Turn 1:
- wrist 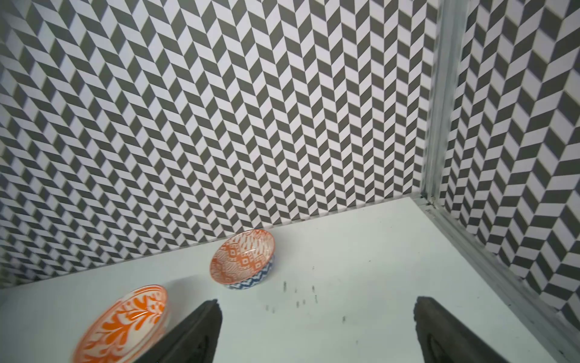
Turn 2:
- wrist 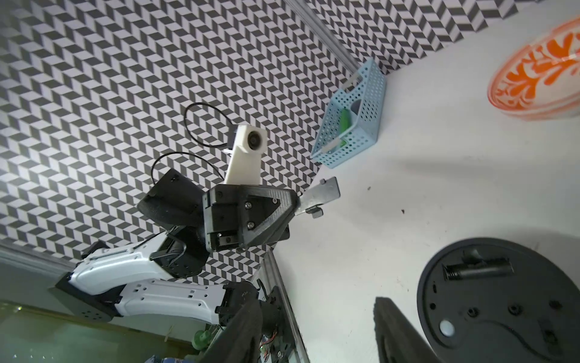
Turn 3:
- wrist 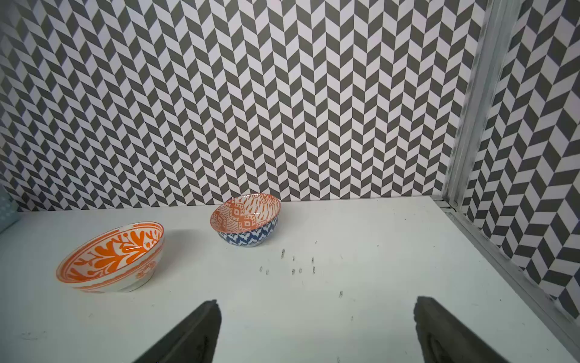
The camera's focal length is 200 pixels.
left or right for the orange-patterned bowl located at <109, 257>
Should be left.
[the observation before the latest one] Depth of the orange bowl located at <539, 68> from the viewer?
The orange bowl located at <539, 68> sits about 234 mm away.
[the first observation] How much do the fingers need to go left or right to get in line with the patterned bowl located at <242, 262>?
Probably 130 mm to the left.
